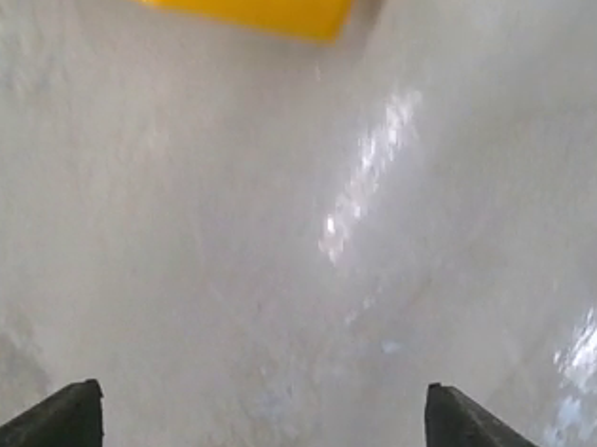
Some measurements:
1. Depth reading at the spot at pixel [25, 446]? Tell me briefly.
It's 0.104m away.
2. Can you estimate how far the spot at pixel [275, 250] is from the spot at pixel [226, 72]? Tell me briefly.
About 0.073m apart.
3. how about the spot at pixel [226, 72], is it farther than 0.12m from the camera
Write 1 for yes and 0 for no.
1
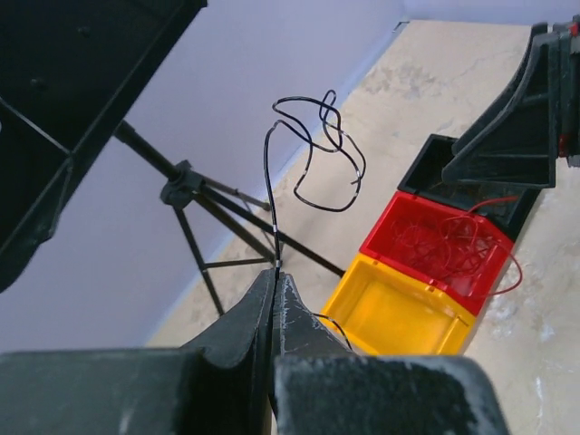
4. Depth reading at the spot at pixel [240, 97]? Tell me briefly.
It's 0.705m away.
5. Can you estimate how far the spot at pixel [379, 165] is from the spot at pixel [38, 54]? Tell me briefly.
About 0.566m apart.
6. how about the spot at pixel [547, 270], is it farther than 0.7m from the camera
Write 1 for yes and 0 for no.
0
